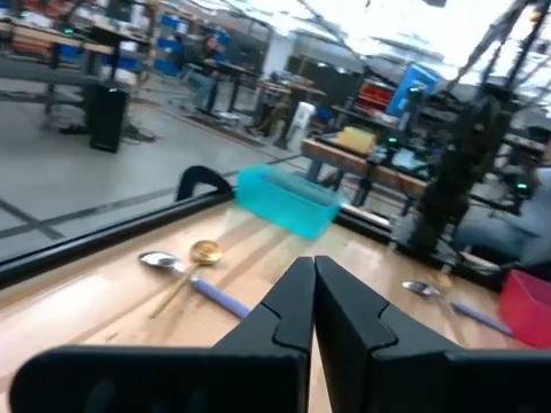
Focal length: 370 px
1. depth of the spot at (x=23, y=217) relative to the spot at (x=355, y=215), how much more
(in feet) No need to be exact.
4ft
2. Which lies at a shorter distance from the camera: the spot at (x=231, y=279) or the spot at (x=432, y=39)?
the spot at (x=231, y=279)
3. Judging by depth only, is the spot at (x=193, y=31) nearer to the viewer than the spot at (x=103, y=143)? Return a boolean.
false
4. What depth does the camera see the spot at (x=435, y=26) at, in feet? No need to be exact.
14ft
